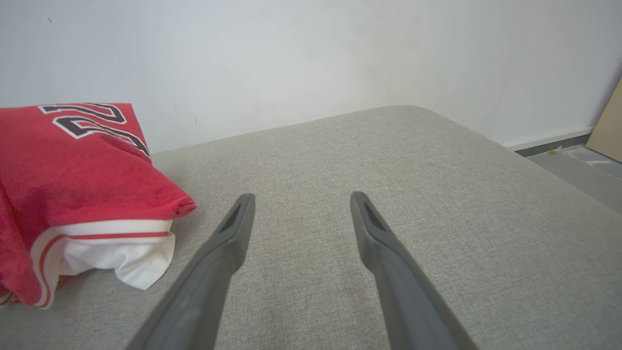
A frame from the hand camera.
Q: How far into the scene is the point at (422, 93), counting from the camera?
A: About 23.8 inches.
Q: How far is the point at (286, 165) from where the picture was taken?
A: About 11.8 inches.
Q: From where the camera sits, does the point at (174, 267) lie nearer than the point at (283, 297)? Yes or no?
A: No.
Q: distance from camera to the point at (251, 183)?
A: About 10.8 inches.
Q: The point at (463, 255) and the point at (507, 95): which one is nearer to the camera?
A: The point at (463, 255).
